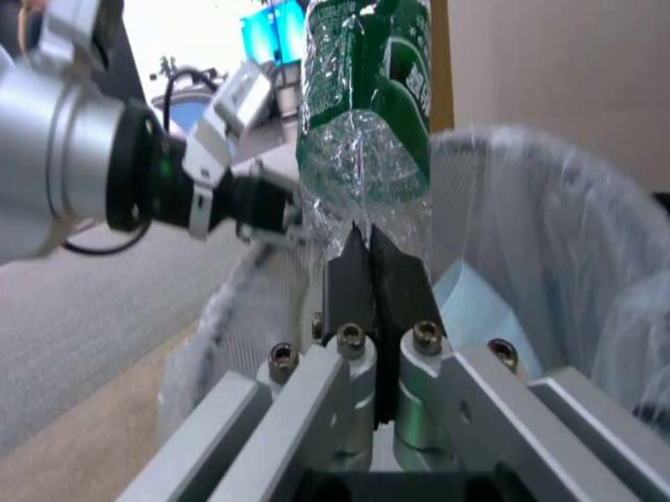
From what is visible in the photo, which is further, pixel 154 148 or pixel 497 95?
pixel 497 95

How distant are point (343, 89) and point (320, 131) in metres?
0.02

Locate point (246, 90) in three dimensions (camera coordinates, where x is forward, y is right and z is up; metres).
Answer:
(0.238, -0.063, 0.083)

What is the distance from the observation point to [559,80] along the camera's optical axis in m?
0.90

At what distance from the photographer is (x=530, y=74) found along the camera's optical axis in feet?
3.08

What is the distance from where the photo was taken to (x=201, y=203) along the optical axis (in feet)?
0.74

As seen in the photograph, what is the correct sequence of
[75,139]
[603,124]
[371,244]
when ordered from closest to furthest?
[371,244], [75,139], [603,124]

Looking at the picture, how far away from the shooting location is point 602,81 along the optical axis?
84.7cm

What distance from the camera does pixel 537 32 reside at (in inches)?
35.48

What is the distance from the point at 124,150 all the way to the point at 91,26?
58mm

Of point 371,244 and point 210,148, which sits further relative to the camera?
point 210,148

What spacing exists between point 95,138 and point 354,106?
16.5 cm

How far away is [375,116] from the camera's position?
0.14 m

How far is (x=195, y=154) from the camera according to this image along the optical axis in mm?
224

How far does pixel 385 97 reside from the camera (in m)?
0.14

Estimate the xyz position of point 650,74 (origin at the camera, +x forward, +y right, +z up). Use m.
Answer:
(0.790, 0.733, 0.303)

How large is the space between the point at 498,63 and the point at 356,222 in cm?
104.3

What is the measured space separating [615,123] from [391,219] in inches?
40.04

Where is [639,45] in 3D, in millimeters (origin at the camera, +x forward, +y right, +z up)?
(786, 704, 352)

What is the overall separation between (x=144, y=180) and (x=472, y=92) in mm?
1054

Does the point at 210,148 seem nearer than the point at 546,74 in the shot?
Yes

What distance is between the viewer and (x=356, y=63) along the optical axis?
0.14 meters

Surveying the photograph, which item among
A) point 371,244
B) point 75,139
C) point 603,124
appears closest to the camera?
point 371,244
